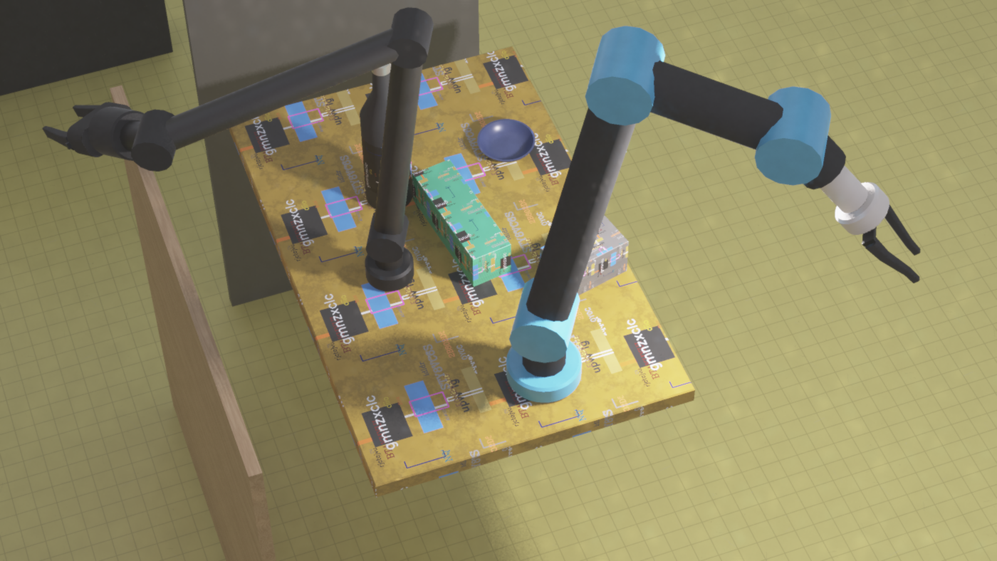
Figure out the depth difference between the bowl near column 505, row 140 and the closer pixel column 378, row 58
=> Estimated 0.60 m.
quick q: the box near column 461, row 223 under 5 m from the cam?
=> Yes
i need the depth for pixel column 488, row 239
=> I'd estimate 3.41 m.
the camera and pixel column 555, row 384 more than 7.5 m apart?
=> No
